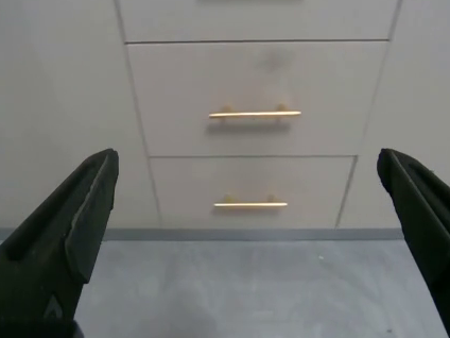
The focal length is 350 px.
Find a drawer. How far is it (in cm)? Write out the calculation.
Position in the image: (187, 7)
Edge pixels: (120, 9), (394, 9)
Size in the image = 394 - 120 = 274 px
Actual size ≈ 38.6 cm
Depth = focal length * actual size / size in the image = 350 * 38.6 / 274 = 49.3 cm
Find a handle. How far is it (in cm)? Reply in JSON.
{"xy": [229, 203], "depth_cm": 75.6}
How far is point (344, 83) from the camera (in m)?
0.56
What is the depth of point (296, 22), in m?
0.50
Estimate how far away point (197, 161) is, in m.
0.68
